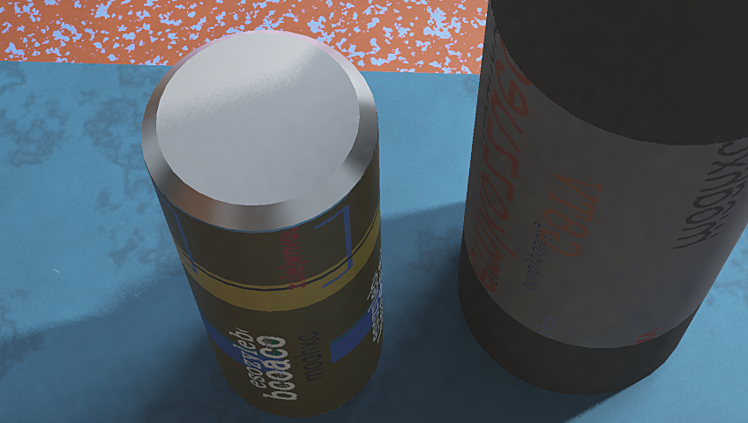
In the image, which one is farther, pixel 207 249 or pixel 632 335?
pixel 632 335

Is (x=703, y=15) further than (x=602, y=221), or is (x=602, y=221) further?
(x=602, y=221)

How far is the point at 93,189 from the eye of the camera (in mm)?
407

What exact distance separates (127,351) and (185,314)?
0.022 meters

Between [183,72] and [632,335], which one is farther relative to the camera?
[632,335]

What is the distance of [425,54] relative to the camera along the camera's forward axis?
17.02 inches

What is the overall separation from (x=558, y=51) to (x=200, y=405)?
0.191 meters

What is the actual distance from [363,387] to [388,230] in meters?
0.058

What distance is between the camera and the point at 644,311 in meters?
0.313

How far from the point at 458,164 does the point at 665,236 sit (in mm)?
143

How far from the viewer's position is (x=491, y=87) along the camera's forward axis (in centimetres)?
26.9

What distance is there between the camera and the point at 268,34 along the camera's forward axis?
0.272m

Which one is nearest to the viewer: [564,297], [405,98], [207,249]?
[207,249]

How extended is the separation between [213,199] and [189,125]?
2.0 cm

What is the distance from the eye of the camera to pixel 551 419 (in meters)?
0.366

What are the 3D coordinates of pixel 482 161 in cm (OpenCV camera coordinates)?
(2.7, -1.3, 29.8)

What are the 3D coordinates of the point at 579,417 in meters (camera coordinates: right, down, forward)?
(0.063, 0.064, 0.366)

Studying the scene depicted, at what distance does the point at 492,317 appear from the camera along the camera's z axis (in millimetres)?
352

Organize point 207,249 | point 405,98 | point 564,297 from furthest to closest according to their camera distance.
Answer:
point 405,98, point 564,297, point 207,249

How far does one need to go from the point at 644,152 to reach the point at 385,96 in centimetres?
19.1

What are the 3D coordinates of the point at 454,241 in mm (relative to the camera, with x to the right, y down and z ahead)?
(27, 10, 396)

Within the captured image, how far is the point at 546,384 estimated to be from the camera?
367 mm

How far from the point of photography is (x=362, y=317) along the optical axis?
32.1 centimetres
